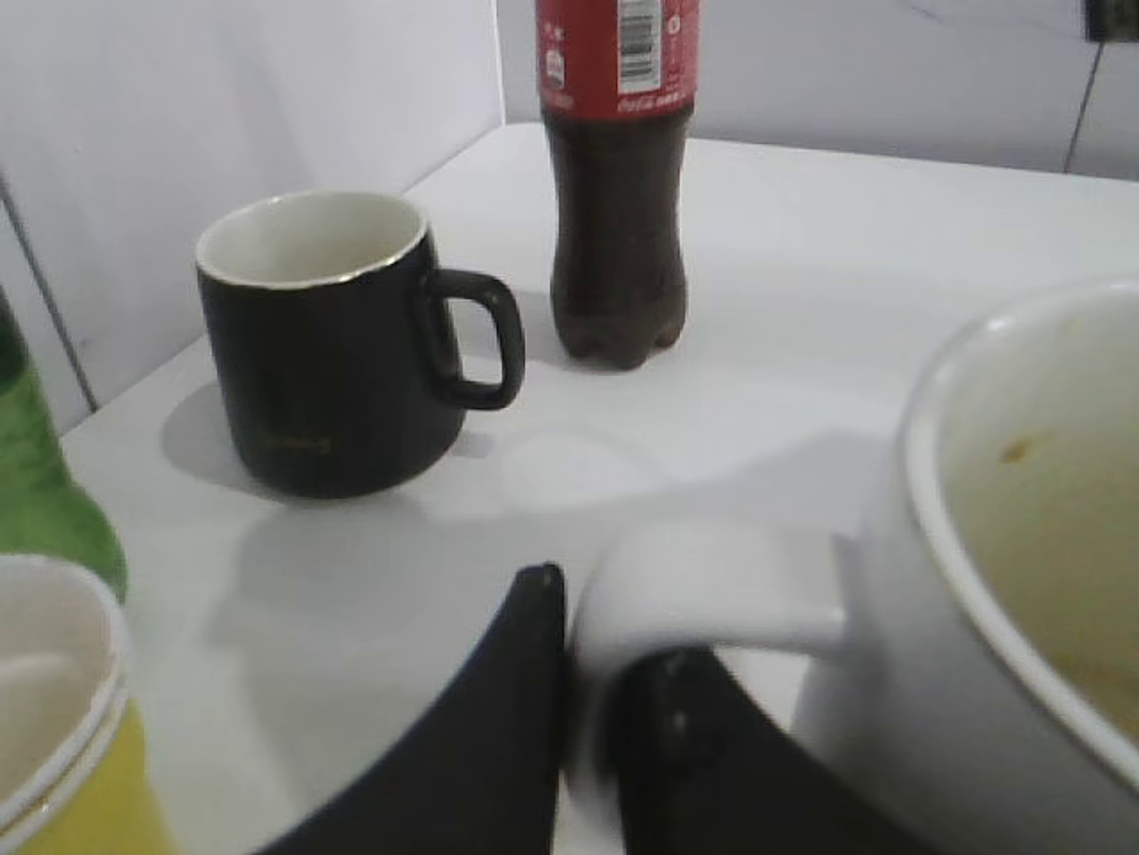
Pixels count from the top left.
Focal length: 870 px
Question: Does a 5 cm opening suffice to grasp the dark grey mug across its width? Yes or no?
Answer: No

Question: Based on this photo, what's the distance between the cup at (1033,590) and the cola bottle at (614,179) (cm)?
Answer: Somewhere around 24.6 cm.

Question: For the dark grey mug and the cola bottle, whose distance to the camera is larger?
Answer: the cola bottle

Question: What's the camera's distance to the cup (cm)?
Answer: I'd say 13.1 cm.

